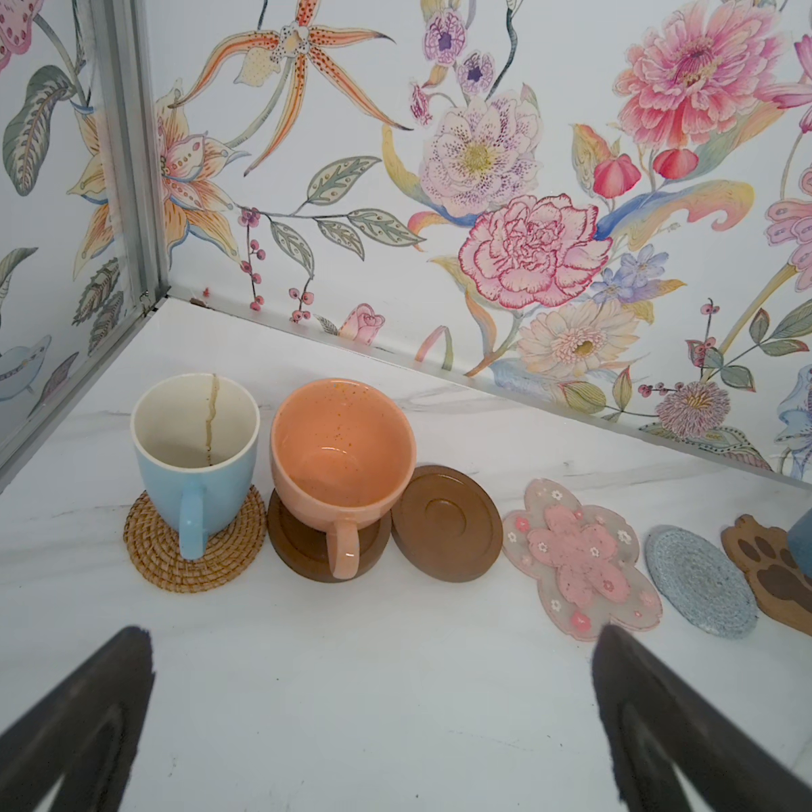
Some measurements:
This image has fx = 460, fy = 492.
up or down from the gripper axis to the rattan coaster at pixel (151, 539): down
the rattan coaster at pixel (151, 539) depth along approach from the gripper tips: 0.21 m
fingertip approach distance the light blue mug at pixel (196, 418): 0.25 m
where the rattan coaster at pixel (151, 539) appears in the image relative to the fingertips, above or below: above
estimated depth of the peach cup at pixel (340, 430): 0.42 m
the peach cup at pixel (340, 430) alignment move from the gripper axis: left by 0.02 m, down by 0.13 m
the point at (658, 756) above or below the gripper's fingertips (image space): below
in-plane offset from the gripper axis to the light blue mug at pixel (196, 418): left by 0.13 m, down by 0.09 m
